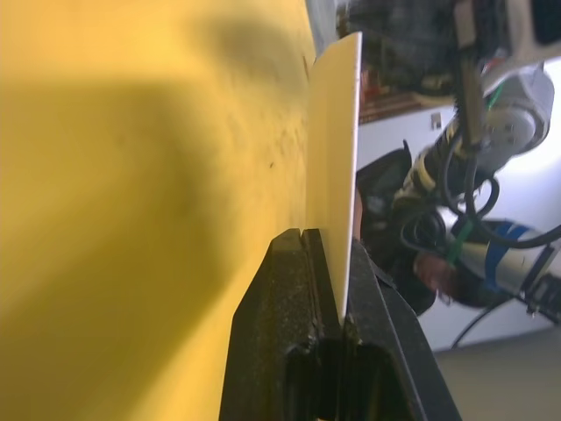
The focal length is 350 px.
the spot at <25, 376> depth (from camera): 7.0 cm
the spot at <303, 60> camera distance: 33.2 cm
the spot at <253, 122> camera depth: 19.6 cm
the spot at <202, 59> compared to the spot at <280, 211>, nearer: the spot at <202, 59>
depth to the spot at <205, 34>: 16.1 cm
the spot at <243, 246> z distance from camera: 16.2 cm
